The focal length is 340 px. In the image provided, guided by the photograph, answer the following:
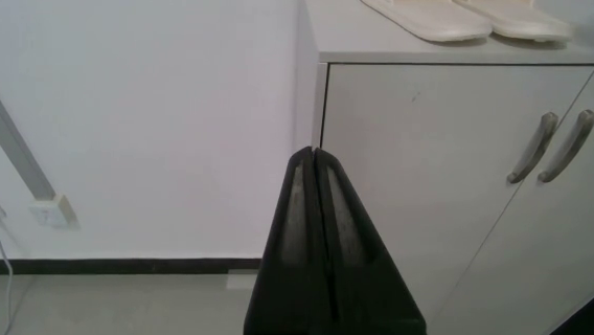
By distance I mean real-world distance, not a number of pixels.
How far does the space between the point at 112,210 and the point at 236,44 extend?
39.1 cm

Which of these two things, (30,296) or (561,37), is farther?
(30,296)

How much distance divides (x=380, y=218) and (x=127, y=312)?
0.59 m

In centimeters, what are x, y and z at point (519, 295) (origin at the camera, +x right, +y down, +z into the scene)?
(30.6, 17.7, 47.0)

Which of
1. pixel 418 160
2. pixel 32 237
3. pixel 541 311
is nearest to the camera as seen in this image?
pixel 418 160

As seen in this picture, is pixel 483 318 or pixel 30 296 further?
pixel 30 296

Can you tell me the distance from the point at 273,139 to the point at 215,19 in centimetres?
19.1

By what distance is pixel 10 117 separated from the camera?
48.4 centimetres

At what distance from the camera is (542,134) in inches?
11.19

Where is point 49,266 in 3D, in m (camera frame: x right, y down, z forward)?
(-0.523, 0.209, 0.689)

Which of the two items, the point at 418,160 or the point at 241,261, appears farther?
the point at 241,261

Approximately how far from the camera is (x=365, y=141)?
27.8cm

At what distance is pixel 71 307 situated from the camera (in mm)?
668

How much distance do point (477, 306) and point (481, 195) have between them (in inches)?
9.34

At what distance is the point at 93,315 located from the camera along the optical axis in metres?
0.66

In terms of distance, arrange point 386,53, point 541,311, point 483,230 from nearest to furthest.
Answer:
point 386,53 → point 483,230 → point 541,311

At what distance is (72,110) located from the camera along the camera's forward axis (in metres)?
0.48

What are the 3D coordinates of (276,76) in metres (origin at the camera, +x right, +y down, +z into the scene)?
(-0.029, -0.125, 0.474)

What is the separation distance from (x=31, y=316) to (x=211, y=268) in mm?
363

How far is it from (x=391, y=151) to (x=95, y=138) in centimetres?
45.5

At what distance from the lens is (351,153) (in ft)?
0.93

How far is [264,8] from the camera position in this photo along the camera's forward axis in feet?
1.40

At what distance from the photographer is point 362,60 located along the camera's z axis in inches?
9.25
